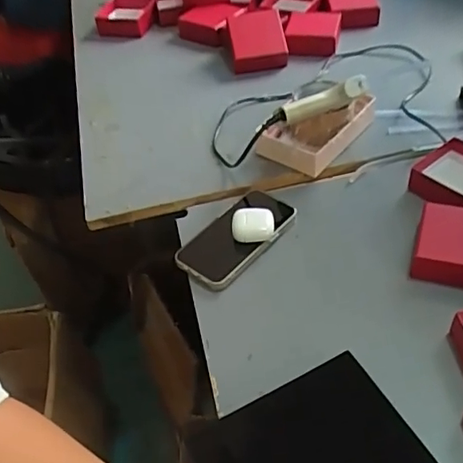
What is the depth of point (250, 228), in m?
0.588
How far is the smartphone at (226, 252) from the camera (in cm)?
61.0
